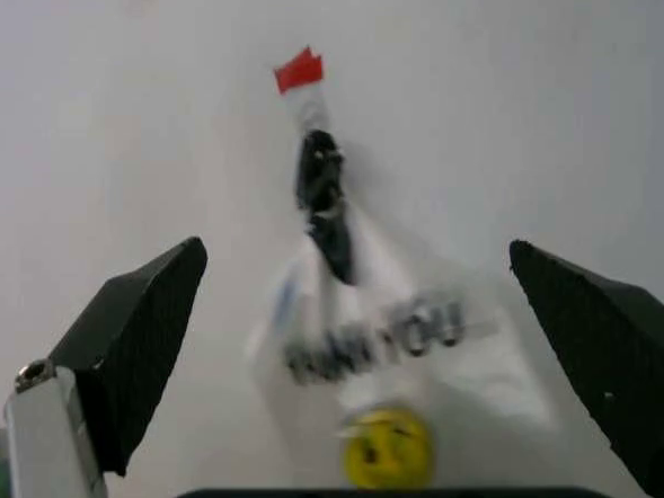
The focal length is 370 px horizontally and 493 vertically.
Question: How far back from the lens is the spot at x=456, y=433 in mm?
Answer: 355 millimetres

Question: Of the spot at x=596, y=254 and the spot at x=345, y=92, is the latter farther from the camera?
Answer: yes

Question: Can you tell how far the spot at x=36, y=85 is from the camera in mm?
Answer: 565 millimetres

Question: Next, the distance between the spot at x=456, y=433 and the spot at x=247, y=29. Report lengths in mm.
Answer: 410 millimetres

